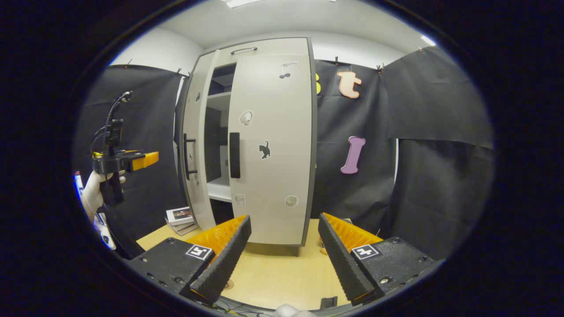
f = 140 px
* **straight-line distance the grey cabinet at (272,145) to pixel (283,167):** 0.077 m
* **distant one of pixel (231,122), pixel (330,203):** pixel (330,203)
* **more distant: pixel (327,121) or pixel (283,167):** pixel (327,121)
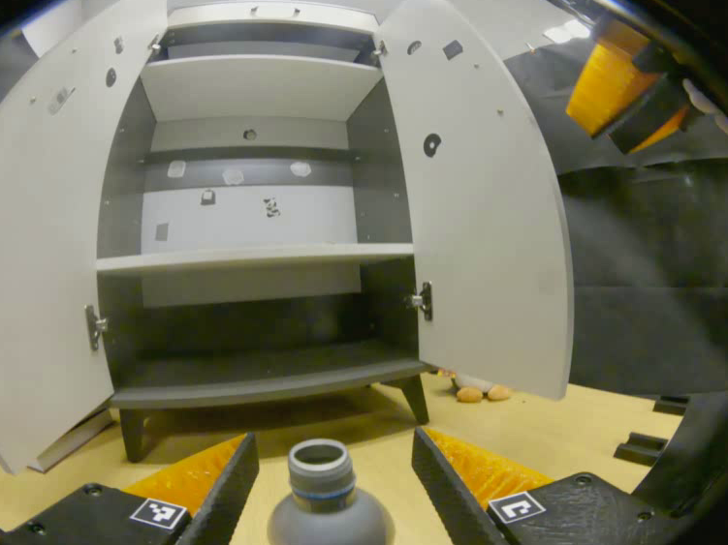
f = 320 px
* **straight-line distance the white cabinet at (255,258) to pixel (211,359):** 0.267 m
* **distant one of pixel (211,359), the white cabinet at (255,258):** pixel (211,359)
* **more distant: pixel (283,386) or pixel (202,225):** pixel (202,225)
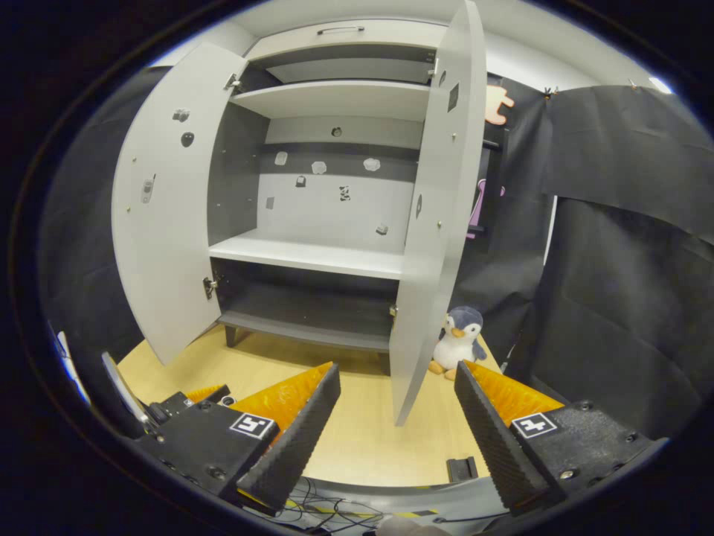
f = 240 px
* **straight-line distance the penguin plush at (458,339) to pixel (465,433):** 0.277 m
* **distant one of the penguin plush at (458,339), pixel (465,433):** the penguin plush at (458,339)
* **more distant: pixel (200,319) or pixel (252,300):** pixel (252,300)
